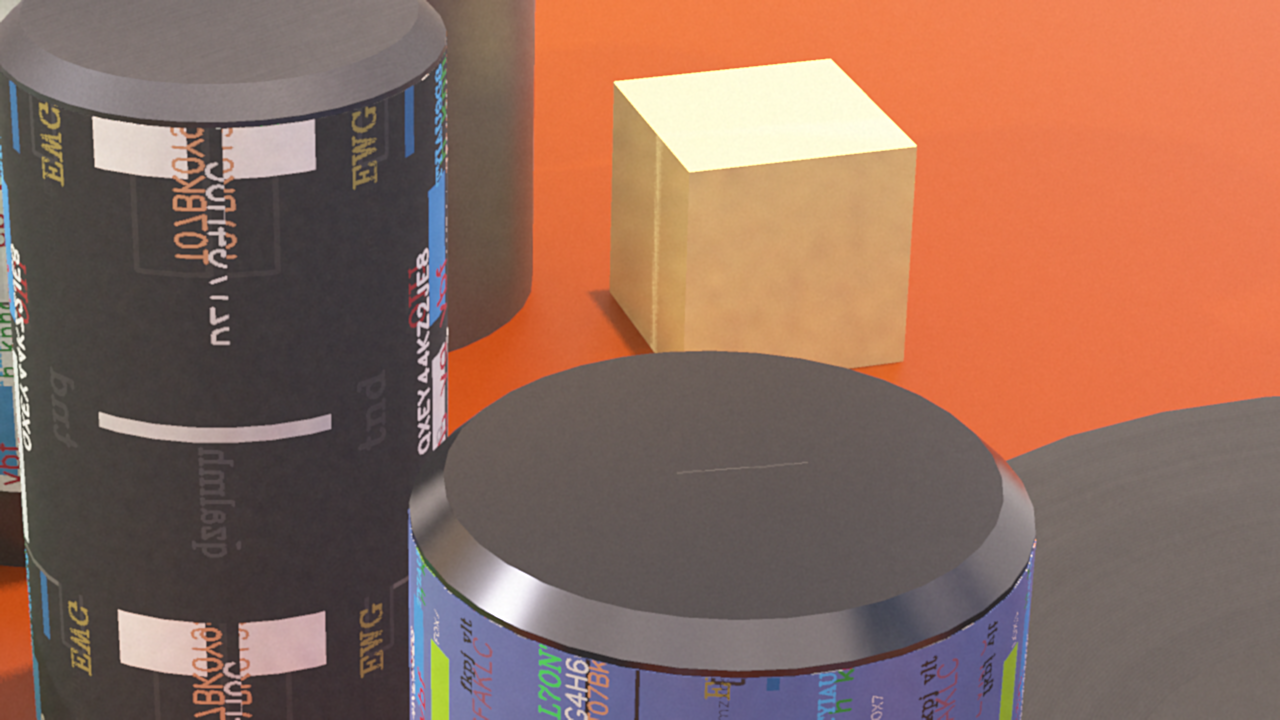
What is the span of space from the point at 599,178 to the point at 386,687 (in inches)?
9.58

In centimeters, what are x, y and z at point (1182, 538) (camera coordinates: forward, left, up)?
(60.1, -9.3, -3.1)

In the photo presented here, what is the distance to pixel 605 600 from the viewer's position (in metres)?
0.387

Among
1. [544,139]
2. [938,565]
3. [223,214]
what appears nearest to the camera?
[938,565]

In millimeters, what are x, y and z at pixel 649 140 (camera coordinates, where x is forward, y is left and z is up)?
(674, -2, 42)

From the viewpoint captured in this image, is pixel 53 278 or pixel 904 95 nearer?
pixel 53 278

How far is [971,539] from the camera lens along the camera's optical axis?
0.401 meters

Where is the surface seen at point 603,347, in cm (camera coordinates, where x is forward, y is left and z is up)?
(68.9, 0.7, 0.2)

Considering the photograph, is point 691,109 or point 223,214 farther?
point 691,109

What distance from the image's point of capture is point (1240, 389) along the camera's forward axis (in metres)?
0.679

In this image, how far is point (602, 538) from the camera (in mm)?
399

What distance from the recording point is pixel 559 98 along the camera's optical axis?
0.802 m

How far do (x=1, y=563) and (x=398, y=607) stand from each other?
0.342 feet

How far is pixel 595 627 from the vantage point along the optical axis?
385 millimetres

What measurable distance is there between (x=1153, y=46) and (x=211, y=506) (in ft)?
1.277

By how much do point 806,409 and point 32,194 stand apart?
5.25 inches

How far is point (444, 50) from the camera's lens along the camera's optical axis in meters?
0.512

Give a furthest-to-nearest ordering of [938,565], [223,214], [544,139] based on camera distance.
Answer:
[544,139] > [223,214] > [938,565]

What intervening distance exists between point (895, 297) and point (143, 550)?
208 mm

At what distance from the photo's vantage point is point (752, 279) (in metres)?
0.667

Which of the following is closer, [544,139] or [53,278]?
[53,278]

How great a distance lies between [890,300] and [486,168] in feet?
0.270

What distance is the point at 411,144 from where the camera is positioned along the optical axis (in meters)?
0.504
